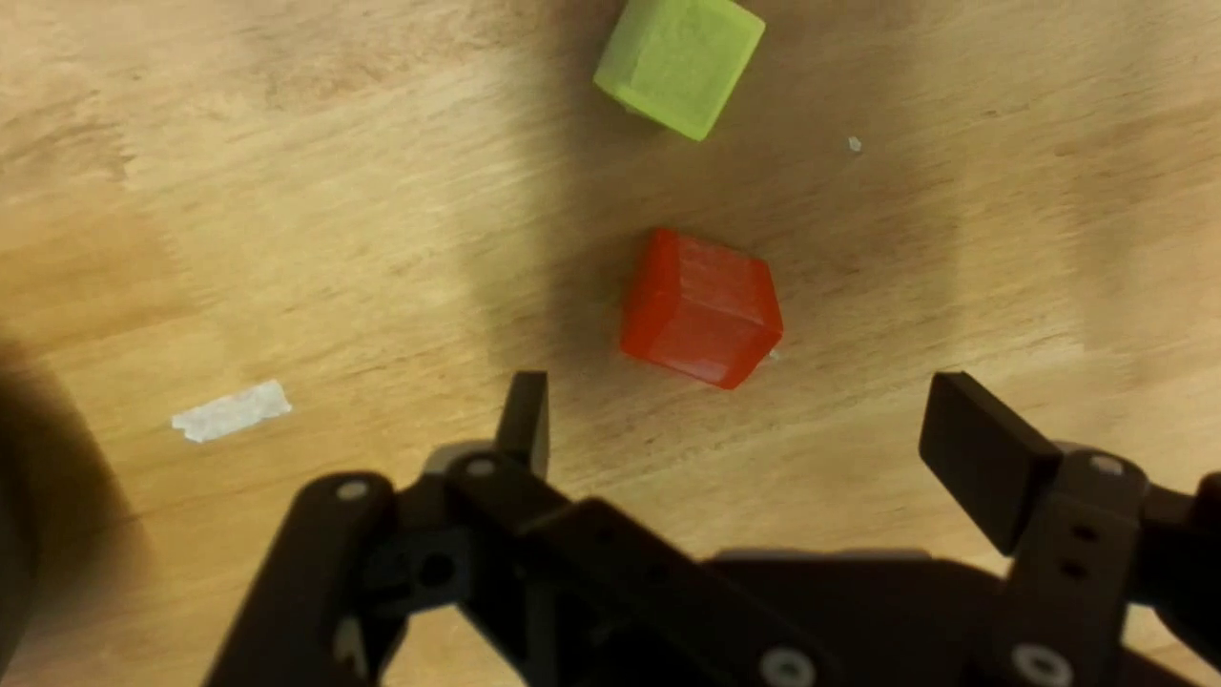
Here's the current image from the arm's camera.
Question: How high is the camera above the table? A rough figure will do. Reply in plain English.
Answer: It's 22 centimetres up.

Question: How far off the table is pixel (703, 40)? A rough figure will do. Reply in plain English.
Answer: It's 3 centimetres up.

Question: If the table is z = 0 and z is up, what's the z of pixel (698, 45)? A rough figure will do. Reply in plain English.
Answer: It's 3 centimetres up.

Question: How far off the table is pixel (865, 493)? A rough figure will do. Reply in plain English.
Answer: It's 0 centimetres up.

